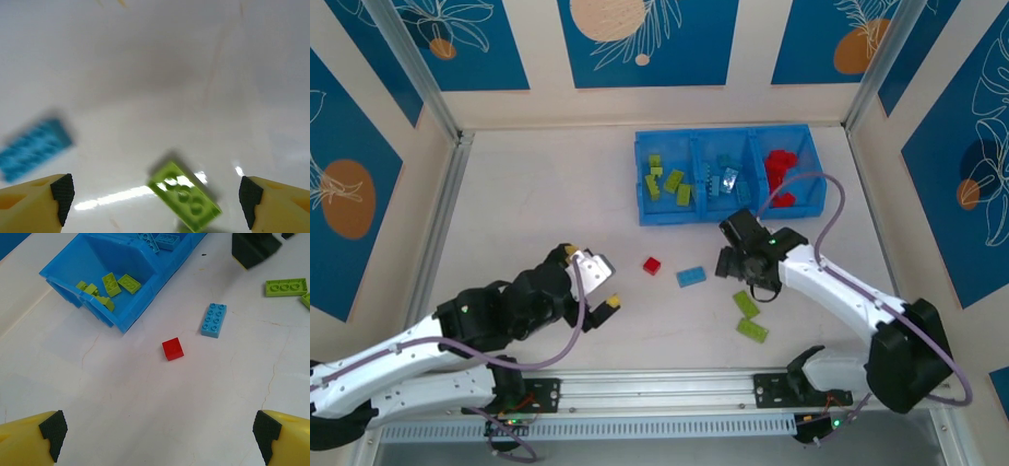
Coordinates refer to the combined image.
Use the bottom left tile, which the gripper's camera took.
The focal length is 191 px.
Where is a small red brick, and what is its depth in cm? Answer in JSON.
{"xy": [172, 348], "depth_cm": 34.5}
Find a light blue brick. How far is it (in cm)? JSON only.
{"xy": [213, 320], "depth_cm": 35.1}
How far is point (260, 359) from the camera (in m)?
0.314
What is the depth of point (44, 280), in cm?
58.7
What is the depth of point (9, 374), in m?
0.476
